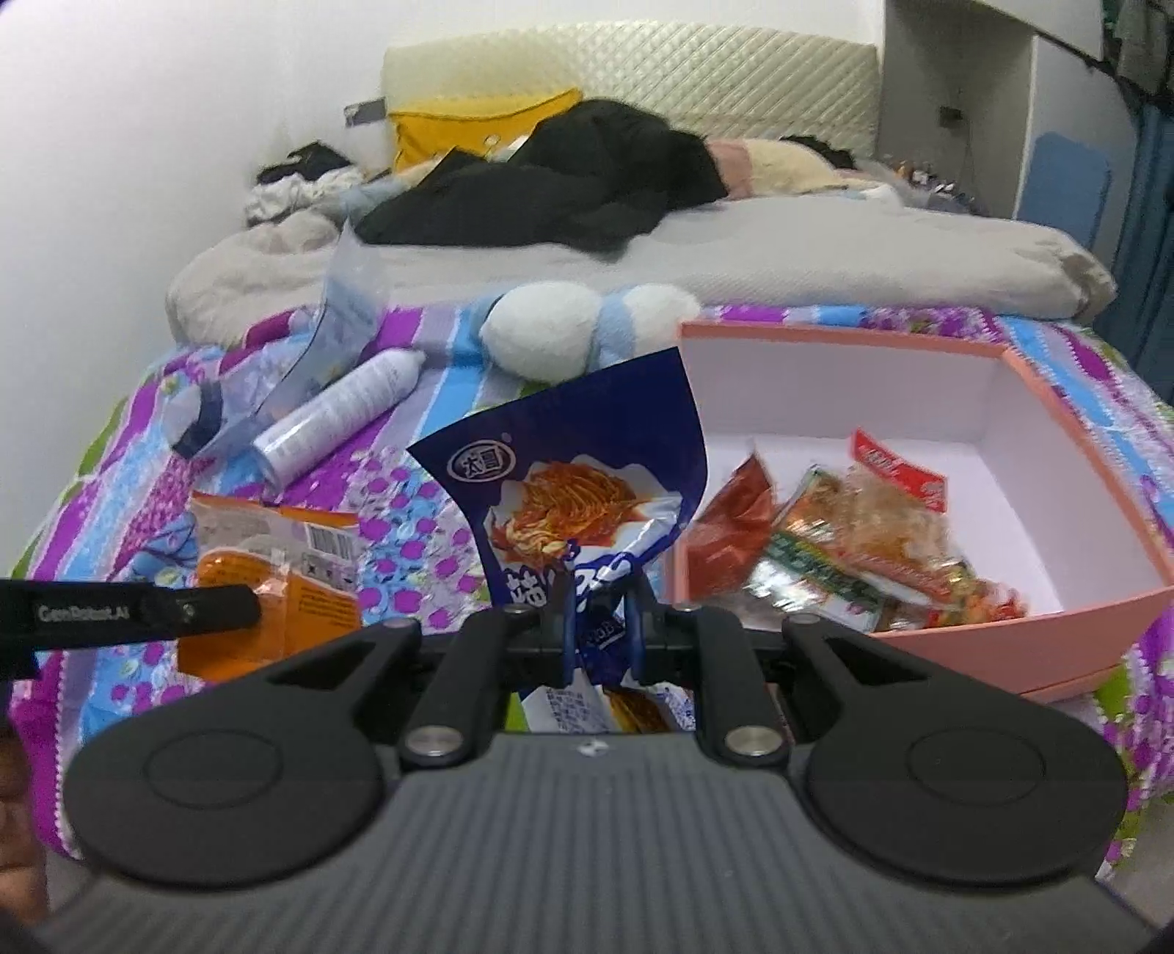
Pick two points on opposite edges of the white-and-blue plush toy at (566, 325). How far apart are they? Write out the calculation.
True size: about 21.1 cm
Opposite edges: (486, 351), (680, 289)
Apparent size = sqrt((680 - 486)^2 + (351 - 289)^2) = 204 px
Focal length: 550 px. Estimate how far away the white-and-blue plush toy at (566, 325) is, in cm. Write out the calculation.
Depth = focal length * true size / apparent size = 550 * 21.1 / 204 = 56.9 cm
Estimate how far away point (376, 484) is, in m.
0.480
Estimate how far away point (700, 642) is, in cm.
8.5
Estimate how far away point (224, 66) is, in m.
1.136
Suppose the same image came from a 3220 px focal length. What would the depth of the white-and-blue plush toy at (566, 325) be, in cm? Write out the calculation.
Depth = focal length * true size / apparent size = 3220 * 21.1 / 204 = 333.0 cm
